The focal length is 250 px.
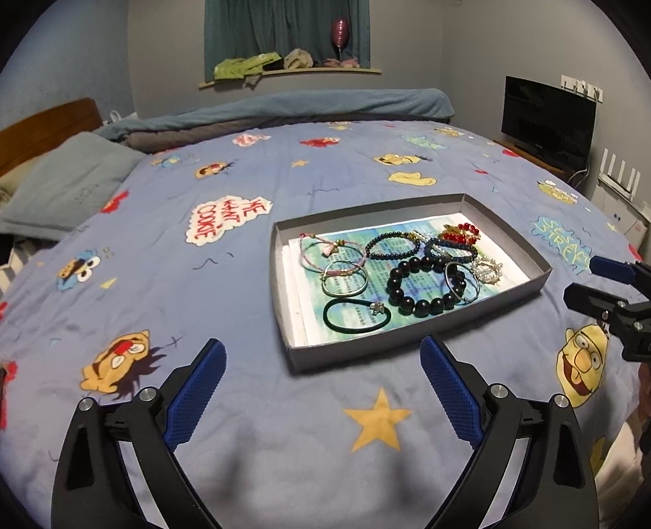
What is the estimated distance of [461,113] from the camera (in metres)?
1.759

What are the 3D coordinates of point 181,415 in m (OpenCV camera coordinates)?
(-0.048, 0.050, 0.064)

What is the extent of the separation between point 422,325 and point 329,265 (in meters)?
0.137

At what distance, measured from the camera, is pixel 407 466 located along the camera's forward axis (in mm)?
131

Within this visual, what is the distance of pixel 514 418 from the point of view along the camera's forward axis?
0.050 meters

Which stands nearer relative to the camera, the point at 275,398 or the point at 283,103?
the point at 275,398

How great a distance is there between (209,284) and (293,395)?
0.171m

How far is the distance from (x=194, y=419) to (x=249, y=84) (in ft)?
7.797

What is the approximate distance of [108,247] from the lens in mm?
348

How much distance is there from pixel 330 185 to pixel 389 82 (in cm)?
222.4

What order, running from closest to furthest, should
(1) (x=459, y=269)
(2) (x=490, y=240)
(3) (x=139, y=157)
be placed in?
(1) (x=459, y=269) → (2) (x=490, y=240) → (3) (x=139, y=157)

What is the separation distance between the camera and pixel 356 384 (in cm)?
18.0

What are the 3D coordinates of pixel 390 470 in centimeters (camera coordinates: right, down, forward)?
(4.6, 14.3, 13.0)

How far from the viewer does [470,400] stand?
6.4 cm

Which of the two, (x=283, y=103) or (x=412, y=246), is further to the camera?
(x=283, y=103)

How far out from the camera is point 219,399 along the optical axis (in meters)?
0.171

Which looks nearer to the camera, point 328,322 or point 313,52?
point 328,322

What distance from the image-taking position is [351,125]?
3.126ft

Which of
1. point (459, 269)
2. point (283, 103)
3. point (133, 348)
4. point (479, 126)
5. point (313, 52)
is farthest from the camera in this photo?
point (313, 52)

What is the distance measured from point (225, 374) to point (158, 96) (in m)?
2.498

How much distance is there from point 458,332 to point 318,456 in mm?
158

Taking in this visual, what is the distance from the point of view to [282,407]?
6.67 inches

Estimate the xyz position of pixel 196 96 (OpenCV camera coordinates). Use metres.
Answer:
(-1.111, -1.467, 1.651)
